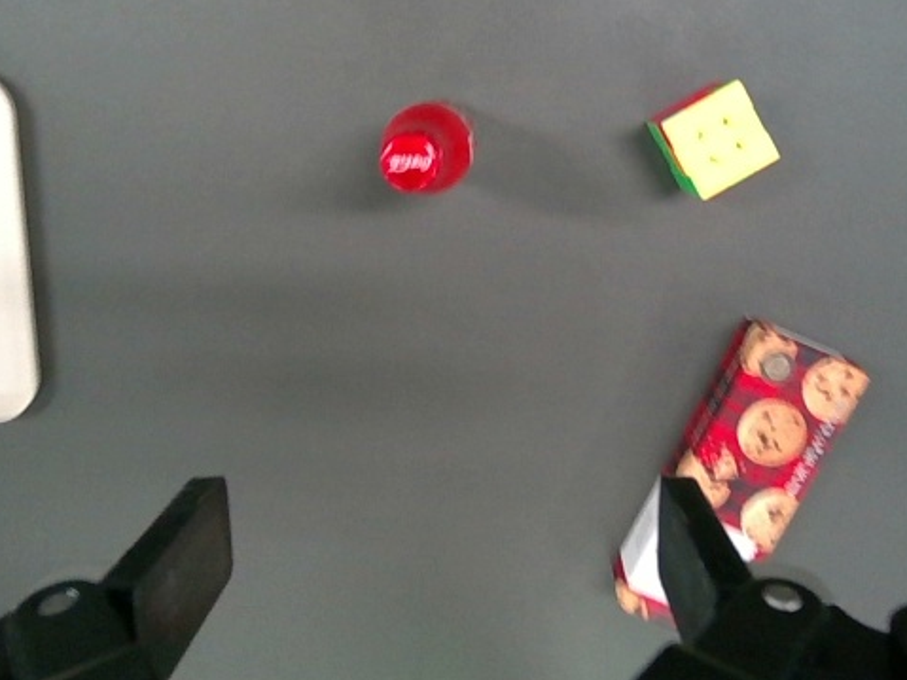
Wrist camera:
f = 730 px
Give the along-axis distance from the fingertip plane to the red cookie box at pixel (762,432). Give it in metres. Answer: ~0.351 m
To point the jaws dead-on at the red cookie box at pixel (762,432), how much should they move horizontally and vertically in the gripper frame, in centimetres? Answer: 20.8 cm to the right, then 13.1 cm down
